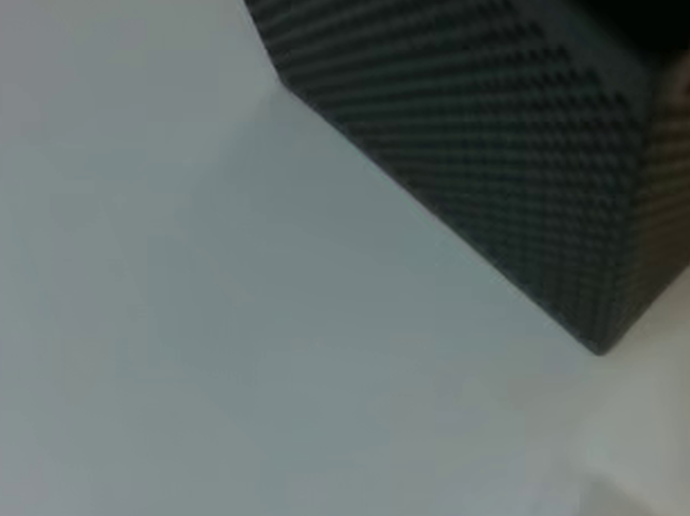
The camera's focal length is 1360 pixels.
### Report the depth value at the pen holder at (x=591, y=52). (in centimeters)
10.9 cm

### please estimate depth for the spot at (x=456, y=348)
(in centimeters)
21.0 cm

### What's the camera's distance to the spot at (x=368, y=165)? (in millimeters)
220 mm

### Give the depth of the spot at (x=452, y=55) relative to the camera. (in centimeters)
13.9 cm

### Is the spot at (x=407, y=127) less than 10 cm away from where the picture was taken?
nope

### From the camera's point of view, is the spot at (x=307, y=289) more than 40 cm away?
nope

